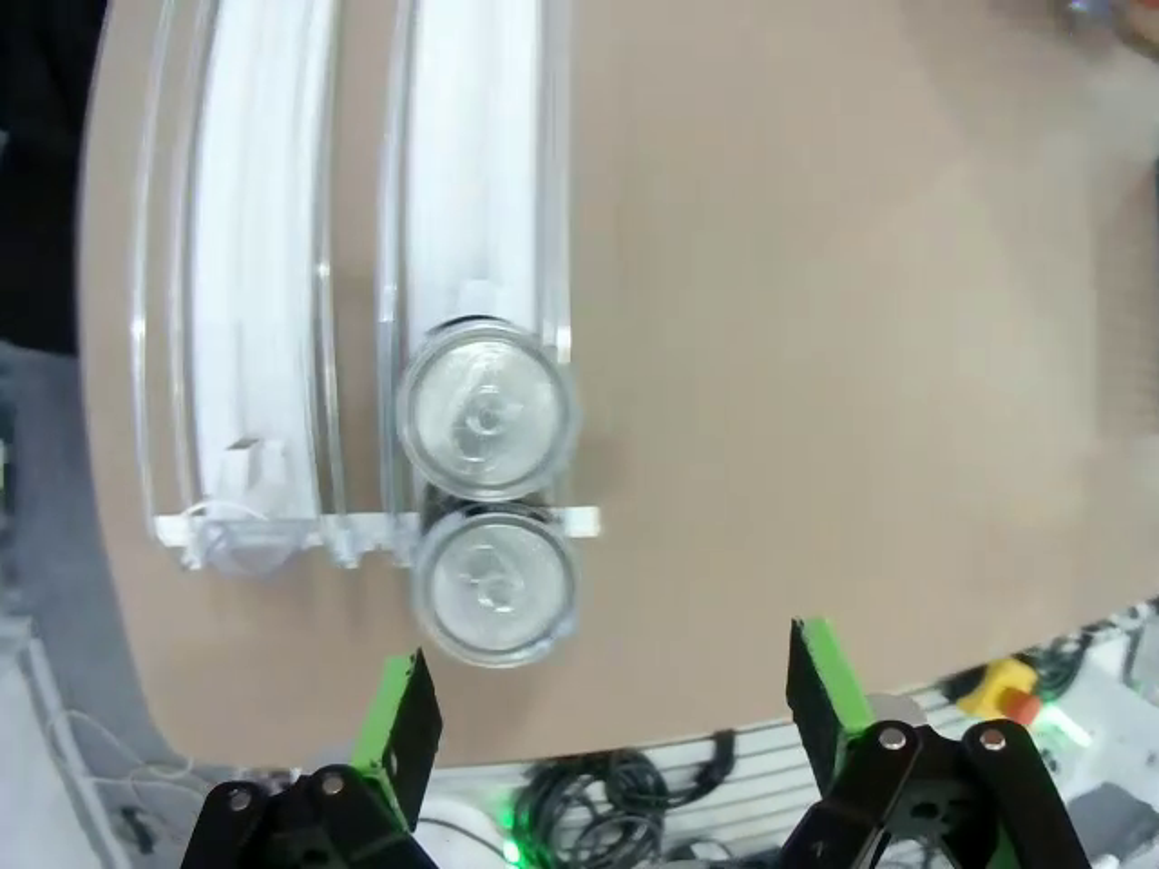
**How much jaw opening does the end can at pixel 493,580 require?**
5.3 centimeters

**At what distance from the camera does the end can at pixel 493,580 appear?**
20.7 centimeters

